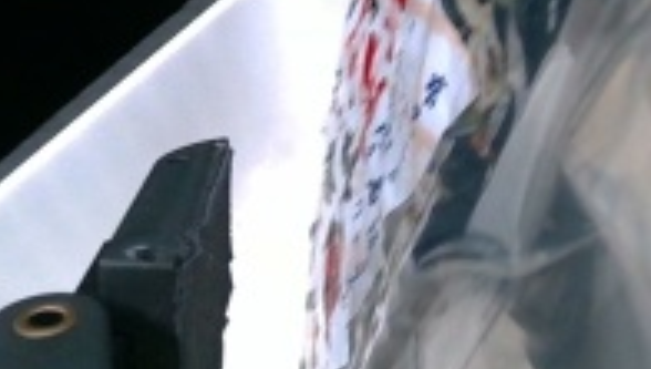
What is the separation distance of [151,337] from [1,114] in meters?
1.006

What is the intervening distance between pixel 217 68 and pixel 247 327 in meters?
0.098

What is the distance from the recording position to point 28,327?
0.223 ft

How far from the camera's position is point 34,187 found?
226mm

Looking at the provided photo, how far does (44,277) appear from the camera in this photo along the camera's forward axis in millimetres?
238

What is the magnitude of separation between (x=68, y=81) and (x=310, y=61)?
0.862 m

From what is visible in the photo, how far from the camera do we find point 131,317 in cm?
7.4

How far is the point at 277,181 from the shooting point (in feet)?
1.002

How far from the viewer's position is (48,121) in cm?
104.3

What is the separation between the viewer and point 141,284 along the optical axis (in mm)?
74

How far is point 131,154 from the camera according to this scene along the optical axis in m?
0.249

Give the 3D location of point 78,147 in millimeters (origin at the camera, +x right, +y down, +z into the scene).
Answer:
(-81, -12, 233)

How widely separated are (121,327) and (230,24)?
0.202 m

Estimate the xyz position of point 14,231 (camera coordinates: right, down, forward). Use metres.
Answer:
(-0.098, 0.015, 0.225)

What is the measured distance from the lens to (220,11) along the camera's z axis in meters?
0.257

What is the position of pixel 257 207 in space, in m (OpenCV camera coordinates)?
(-0.029, 0.009, 0.303)
